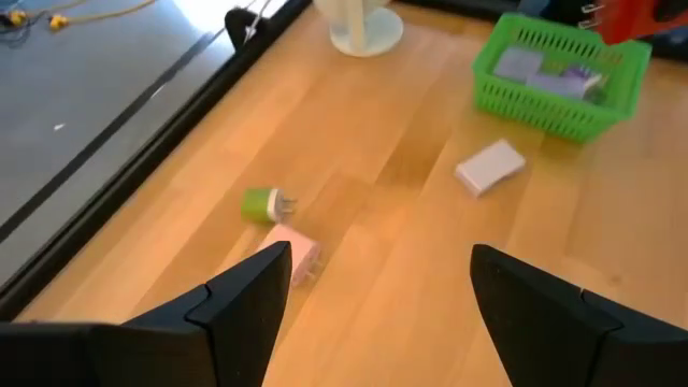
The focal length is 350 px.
**Question:** Suppose the image is mirrored across its vertical midline. Is the green tray located at [574, 118] then left or right of centre?
**Answer:** Left

**Question:** If a tool sits on the right side of the pink block located at [304, 246] in the camera's view and pushes it sideways, will the pink block located at [304, 246] move away from the gripper?
**Answer:** Yes

**Question:** Would someone who claims the green tray located at [574, 118] lies left of the image centre be mistaken?
**Answer:** Yes

**Question:** Which side of the pink block located at [304, 246] do I put my fingers on to slide it farther from the gripper, right or left, in the camera view?
**Answer:** Right

